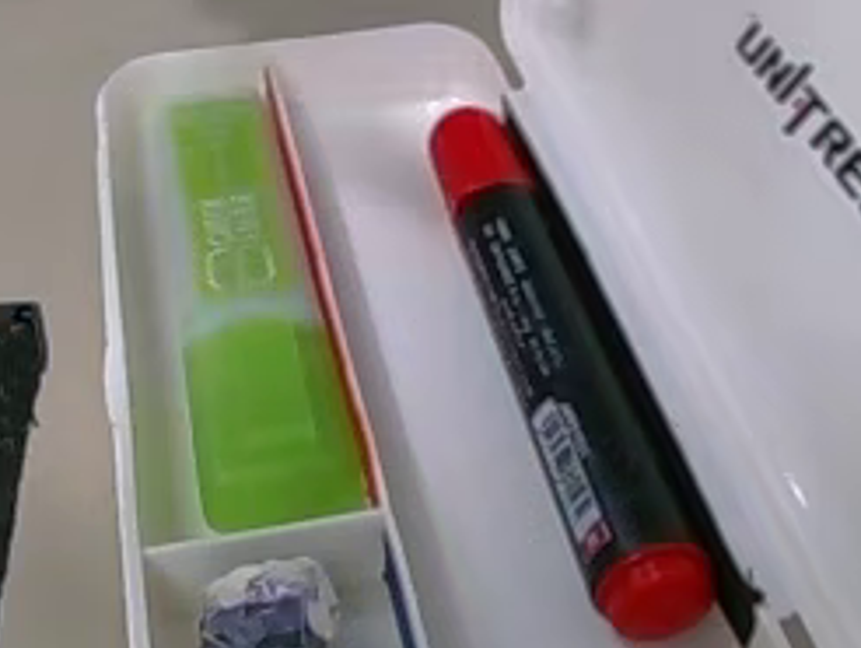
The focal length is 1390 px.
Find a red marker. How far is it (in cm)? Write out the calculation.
Position in the image: (565, 380)
Edges: (518, 394), (607, 353)
Size in pixels = √((607 − 518)² + (394 − 353)²) = 98 px
Real size ≈ 1.6 cm
Distance from the camera = focal length × real size ÷ size in pixels = 1390 × 1.6 ÷ 98 = 22.7 cm
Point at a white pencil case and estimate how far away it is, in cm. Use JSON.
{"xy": [834, 173], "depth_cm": 20.6}
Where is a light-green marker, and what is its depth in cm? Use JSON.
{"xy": [246, 302], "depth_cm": 23.9}
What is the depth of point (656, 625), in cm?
19.9
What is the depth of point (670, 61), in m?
0.25
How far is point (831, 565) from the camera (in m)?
0.20
